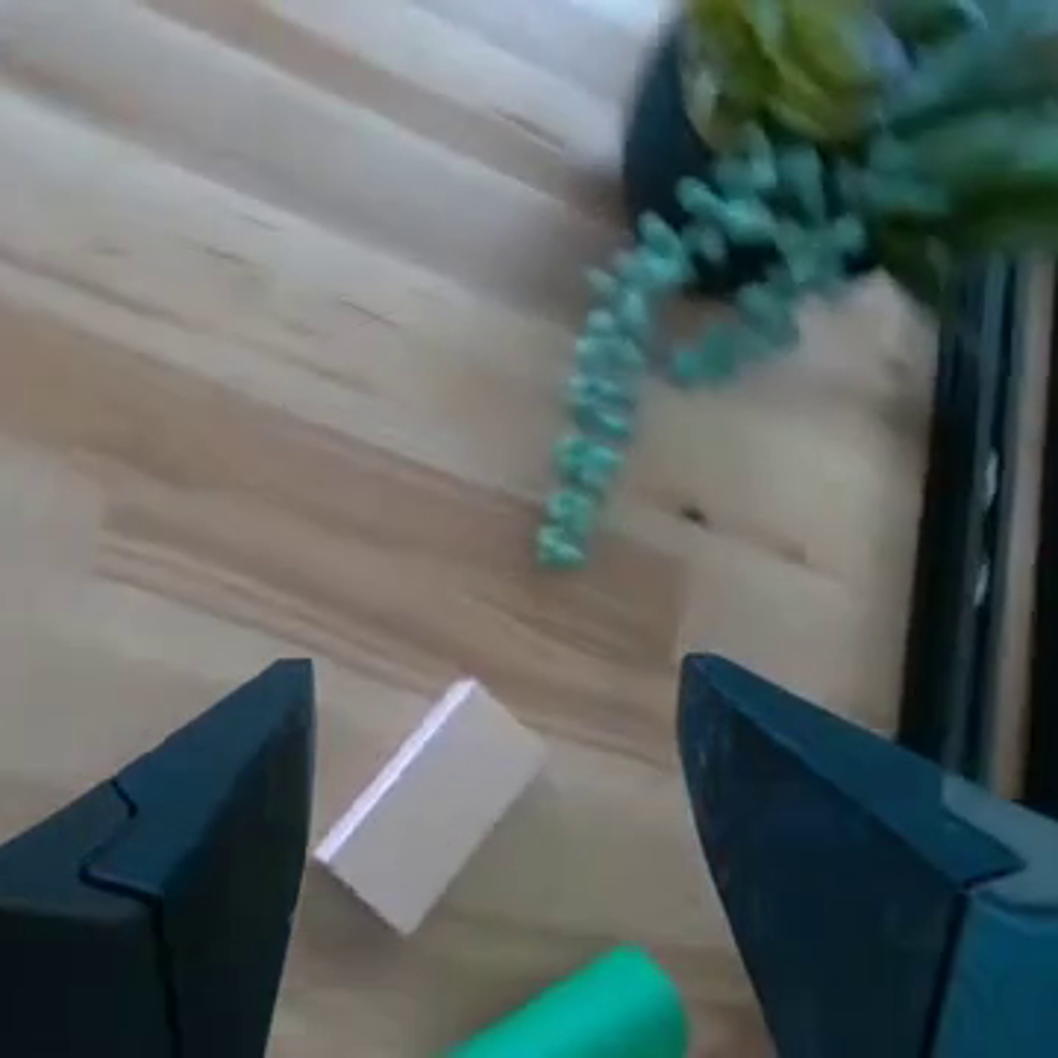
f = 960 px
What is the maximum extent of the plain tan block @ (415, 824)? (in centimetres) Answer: Lengthwise, the plain tan block @ (415, 824) comes in at around 6 centimetres.
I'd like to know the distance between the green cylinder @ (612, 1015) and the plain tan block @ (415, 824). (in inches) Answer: Measured point to point, the green cylinder @ (612, 1015) and the plain tan block @ (415, 824) are 3 inches apart.
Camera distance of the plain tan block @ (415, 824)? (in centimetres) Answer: The distance from the camera to the plain tan block @ (415, 824) is 25 centimetres.
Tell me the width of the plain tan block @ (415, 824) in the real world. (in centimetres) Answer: The real width of the plain tan block @ (415, 824) is roughly 3 centimetres.
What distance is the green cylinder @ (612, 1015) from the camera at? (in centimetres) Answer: The green cylinder @ (612, 1015) sits 24 centimetres from the camera.
